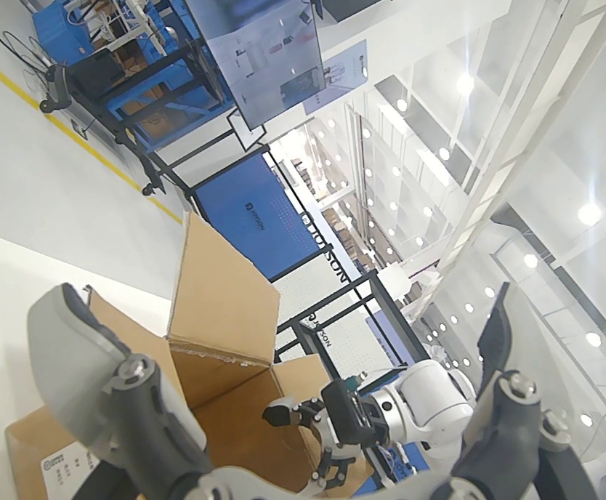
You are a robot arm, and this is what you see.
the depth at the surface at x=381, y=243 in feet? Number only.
21.7

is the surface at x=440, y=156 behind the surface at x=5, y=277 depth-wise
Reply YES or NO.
YES

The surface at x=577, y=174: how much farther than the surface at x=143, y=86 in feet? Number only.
5.6

